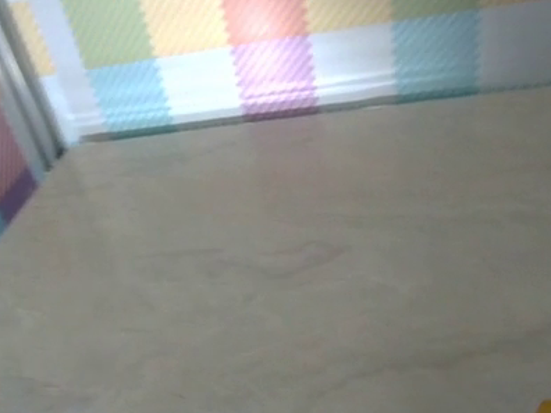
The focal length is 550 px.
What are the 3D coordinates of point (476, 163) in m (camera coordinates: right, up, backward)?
(0.173, 0.037, -0.479)

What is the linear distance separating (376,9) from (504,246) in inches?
12.08

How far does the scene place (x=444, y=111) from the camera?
567 millimetres

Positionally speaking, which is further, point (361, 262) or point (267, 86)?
point (267, 86)

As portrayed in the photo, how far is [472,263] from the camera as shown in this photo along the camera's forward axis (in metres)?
0.376

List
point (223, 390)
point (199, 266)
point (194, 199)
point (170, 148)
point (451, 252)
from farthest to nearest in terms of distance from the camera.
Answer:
1. point (170, 148)
2. point (194, 199)
3. point (199, 266)
4. point (451, 252)
5. point (223, 390)

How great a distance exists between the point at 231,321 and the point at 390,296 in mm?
107

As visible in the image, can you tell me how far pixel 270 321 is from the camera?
1.184 ft

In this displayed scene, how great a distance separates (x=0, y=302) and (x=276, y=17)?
1.285ft

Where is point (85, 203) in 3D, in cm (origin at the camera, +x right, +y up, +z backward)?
(-18.8, 0.3, -53.4)

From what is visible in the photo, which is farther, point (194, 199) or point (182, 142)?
point (182, 142)

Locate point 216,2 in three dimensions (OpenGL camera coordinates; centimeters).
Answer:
(-6.3, 21.7, -58.4)

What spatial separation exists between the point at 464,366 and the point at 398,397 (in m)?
0.043

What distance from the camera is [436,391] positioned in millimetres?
298

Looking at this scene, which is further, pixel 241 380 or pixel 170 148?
pixel 170 148

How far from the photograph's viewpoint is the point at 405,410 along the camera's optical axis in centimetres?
29.1

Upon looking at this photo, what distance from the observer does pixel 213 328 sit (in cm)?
36.2

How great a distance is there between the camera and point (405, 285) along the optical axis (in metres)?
0.369

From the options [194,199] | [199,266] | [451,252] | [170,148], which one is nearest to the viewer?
[451,252]

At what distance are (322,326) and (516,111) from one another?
32.8 cm

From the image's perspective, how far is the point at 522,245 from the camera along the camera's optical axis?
0.383 meters

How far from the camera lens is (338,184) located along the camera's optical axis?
48.7 centimetres

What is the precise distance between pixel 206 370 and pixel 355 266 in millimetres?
130
